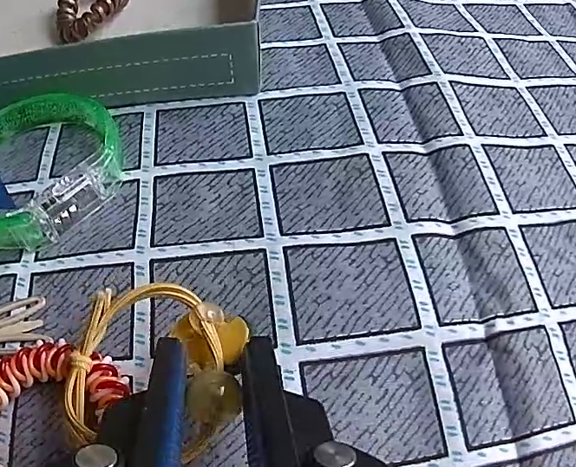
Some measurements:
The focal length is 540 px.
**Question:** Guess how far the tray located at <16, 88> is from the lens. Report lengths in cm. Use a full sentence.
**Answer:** Measured from the camera, the tray located at <16, 88> is 20.4 cm away.

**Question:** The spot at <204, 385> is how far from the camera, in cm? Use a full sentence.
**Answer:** Looking through the camera, the spot at <204, 385> is about 11.9 cm away.

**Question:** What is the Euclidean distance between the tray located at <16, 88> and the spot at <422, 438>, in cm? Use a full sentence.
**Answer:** From the tray located at <16, 88> to the spot at <422, 438> it is 20.7 cm.

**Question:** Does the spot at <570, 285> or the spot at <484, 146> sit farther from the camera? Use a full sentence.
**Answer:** Between the spot at <570, 285> and the spot at <484, 146>, the one lying at greater depth is the spot at <484, 146>.

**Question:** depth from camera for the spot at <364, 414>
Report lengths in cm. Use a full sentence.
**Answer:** The spot at <364, 414> has a depth from the camera of 14.3 cm.

